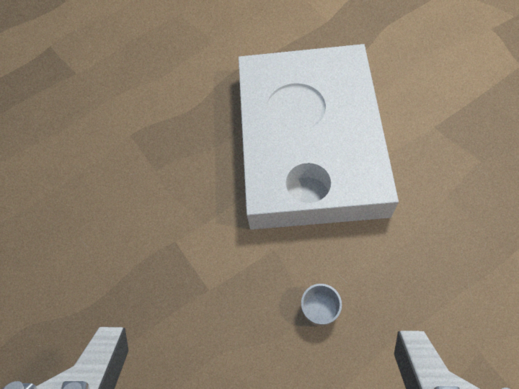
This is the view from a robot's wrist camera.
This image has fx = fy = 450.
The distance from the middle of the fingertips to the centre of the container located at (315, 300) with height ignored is 0.06m.
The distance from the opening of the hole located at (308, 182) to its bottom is 0.03m.
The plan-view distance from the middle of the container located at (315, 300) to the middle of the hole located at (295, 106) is 0.17m.
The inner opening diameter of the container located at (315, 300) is 0.03m.
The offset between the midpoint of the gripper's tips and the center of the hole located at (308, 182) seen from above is 0.15m.
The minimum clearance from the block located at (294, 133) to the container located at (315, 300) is 0.06m.
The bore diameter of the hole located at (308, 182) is 0.04m.
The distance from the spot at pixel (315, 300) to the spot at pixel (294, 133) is 0.14m.
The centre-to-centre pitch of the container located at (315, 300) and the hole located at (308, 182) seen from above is 0.10m.
